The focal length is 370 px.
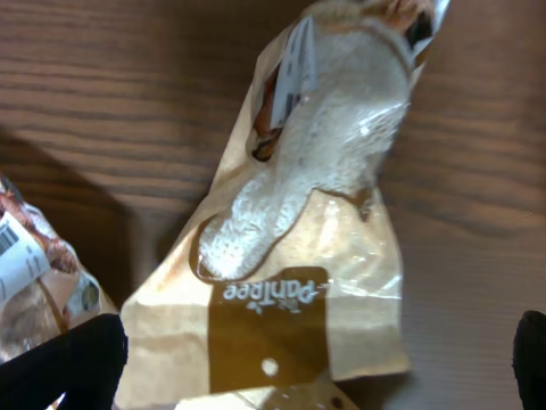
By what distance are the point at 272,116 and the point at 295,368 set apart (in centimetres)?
13.9

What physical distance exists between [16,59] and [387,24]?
0.648 ft

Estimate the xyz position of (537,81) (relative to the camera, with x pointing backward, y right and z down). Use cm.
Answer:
(-20.3, 15.4, -7.2)

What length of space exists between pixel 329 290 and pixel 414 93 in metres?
0.126

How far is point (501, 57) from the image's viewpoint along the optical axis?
7.94 inches

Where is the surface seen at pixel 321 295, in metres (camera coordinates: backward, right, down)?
(-0.222, 0.029, 0.055)

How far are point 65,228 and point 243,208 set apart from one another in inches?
4.61

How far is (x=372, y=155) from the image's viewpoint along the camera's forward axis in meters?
0.183

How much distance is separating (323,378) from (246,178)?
12.4cm

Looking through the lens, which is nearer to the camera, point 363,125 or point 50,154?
point 363,125

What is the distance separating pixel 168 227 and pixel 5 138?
10.2 cm

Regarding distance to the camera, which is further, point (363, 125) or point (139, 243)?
point (139, 243)

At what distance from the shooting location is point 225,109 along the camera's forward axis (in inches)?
8.27

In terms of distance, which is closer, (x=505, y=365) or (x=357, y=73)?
(x=357, y=73)

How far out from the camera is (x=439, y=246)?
0.217m

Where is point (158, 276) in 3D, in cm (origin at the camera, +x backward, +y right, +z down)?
(-18.1, -5.4, 3.4)

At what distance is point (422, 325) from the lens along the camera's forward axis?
22.3 cm

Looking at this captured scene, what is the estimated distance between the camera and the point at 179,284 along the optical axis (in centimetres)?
18.5

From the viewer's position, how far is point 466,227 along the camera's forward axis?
21.5 centimetres

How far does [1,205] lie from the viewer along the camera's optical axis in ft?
0.680

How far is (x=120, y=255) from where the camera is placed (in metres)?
0.223
